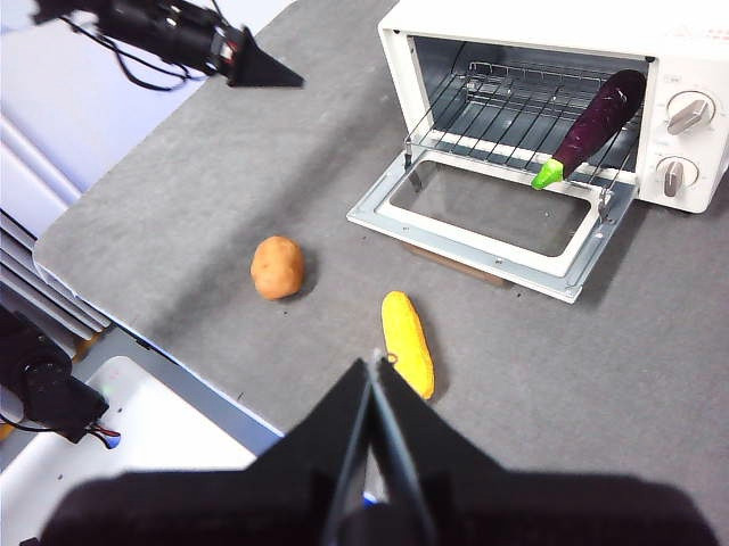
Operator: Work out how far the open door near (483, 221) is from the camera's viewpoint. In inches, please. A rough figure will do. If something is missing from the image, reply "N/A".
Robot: 25 inches
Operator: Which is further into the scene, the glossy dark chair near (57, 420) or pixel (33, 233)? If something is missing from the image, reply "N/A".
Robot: N/A
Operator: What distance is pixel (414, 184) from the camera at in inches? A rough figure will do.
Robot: 28 inches
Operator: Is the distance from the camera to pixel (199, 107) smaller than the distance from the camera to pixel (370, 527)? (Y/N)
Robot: N
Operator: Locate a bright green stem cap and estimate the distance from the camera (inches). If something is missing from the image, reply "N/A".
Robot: (548, 175), 20 inches
